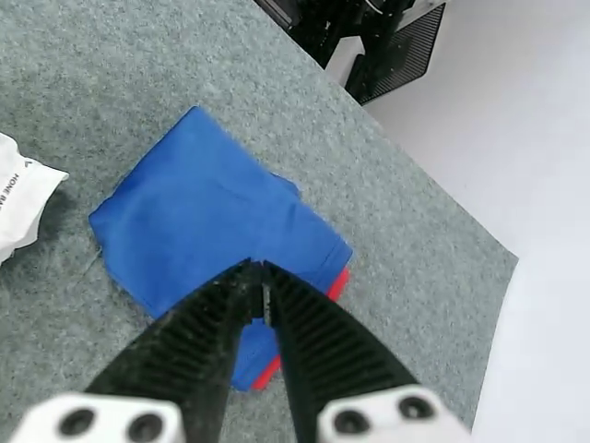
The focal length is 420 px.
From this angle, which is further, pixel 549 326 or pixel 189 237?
pixel 549 326

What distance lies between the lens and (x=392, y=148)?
1.601 feet

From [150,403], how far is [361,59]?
1285mm

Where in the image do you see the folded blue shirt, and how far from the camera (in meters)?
(207, 217), 0.319 meters

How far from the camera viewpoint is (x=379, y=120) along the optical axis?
110.9cm

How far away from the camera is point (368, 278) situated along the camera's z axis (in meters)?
0.441

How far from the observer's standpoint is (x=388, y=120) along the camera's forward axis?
1.074 meters

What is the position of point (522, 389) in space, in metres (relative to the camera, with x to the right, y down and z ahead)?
(0.270, 0.201, 0.488)

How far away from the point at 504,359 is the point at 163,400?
1.794ft

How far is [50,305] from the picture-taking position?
0.937ft

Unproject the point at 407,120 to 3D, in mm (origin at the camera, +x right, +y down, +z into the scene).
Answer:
(283, -229, 1006)

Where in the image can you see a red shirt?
[341, 284]

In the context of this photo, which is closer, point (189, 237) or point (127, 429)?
point (127, 429)

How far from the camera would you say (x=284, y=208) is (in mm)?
348

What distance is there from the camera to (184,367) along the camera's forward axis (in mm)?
89

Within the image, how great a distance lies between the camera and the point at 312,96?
17.11 inches

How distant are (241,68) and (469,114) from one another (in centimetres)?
60.9

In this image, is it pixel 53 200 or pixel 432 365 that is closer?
pixel 53 200
